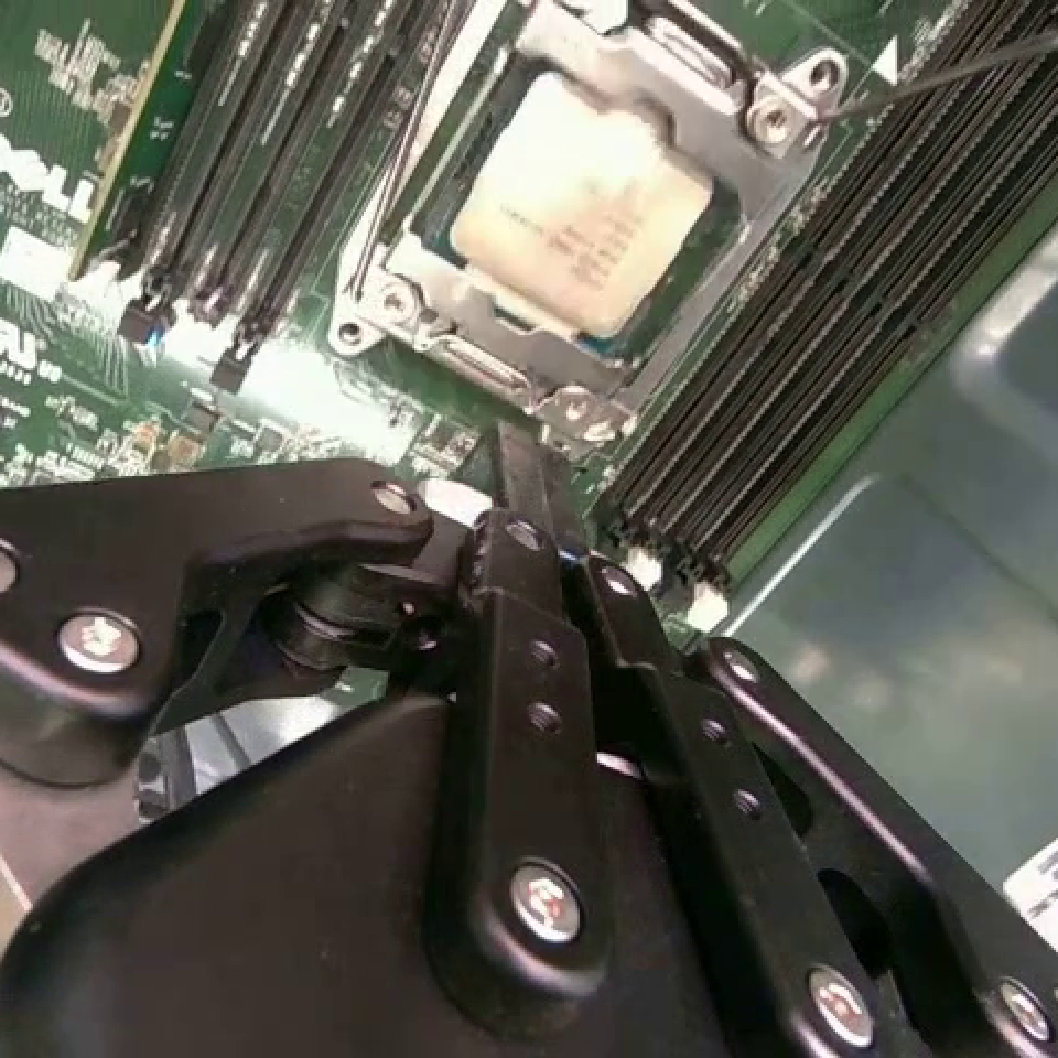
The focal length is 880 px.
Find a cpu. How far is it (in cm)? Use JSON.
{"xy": [583, 201], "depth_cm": 17.8}
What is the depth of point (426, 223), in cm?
18.2
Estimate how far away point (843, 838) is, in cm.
10.1
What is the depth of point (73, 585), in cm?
7.3
